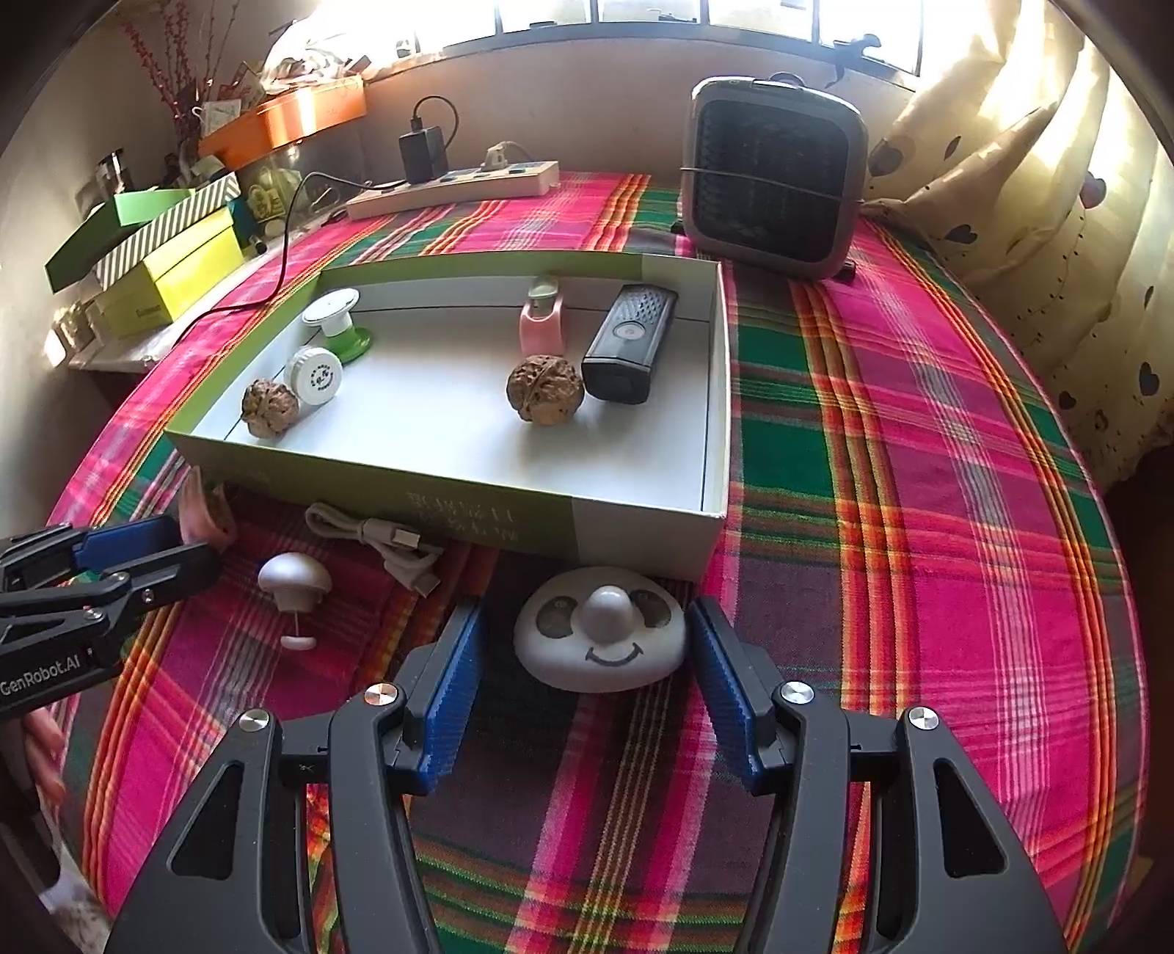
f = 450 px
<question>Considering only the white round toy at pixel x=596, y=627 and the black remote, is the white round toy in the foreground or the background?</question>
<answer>The foreground</answer>
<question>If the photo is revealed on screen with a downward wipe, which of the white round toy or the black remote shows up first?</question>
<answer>The black remote</answer>
